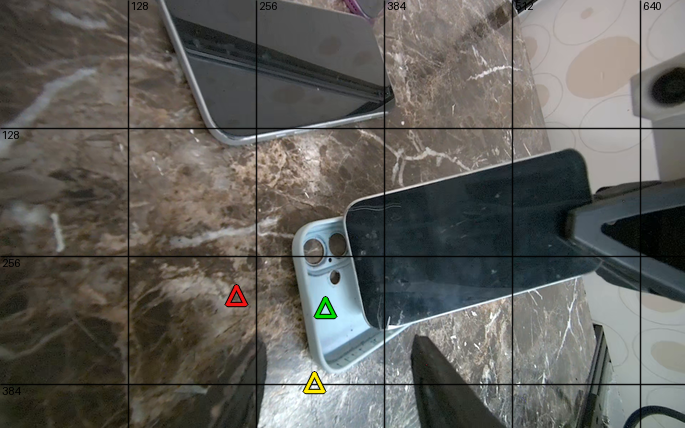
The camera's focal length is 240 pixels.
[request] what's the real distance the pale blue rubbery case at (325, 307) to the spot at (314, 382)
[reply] 0.035 m
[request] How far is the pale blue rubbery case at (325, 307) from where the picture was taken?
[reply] 0.135 m.
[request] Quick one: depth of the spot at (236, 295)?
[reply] Looks like 0.111 m.
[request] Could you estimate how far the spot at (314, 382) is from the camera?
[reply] 0.127 m or so.
